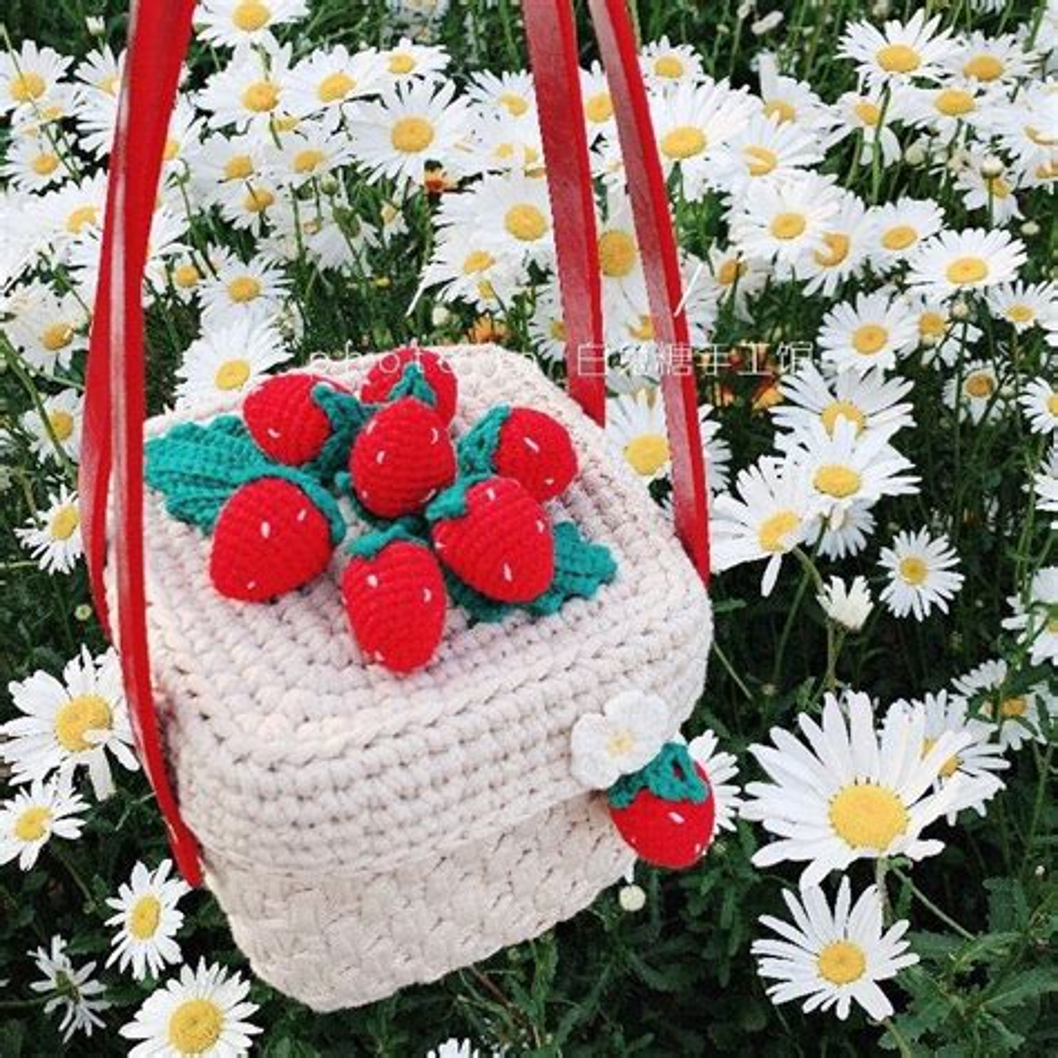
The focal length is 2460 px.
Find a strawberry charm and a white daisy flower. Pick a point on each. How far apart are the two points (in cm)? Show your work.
Strawberry charm: at (396, 599), depth ~ 65.8 cm
White daisy flower: at (851, 789), depth ~ 81.3 cm
Offset across the image ~ 15.7 cm
Depth offset = 81.3 - 65.8 = 15.5 cm
Distance = sqrt(offset across the image**2 + depth offset**2) = sqrt(15.7**2 + 15.5**2) = 22.1 cm
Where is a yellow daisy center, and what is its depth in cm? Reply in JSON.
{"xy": [869, 815], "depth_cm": 80.2}
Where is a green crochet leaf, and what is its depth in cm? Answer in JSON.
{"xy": [219, 472], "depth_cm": 71.4}
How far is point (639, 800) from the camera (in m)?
0.69
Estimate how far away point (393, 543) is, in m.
0.68
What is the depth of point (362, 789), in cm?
64.9
